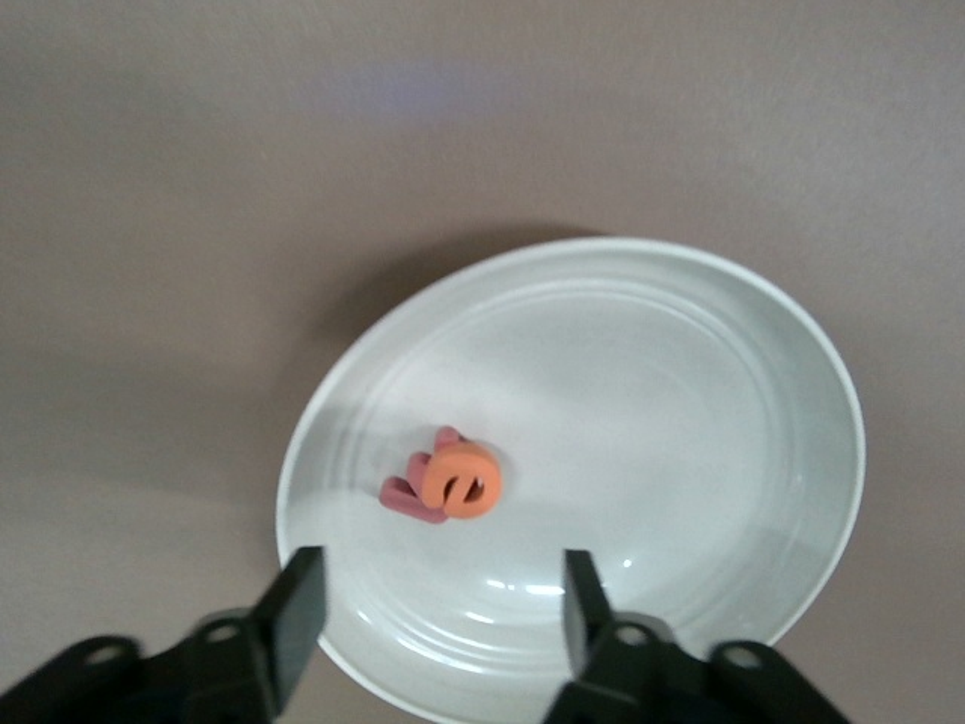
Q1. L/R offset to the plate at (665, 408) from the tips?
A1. 7.4 cm to the right

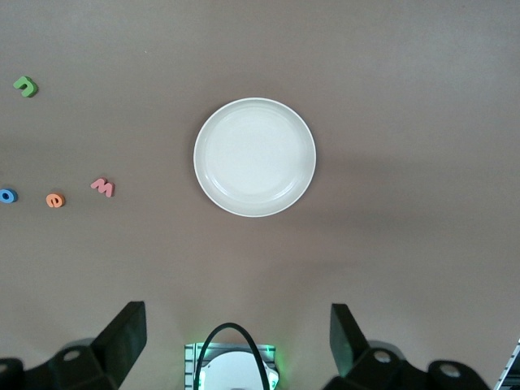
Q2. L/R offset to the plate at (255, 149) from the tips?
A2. 0.4 cm to the right

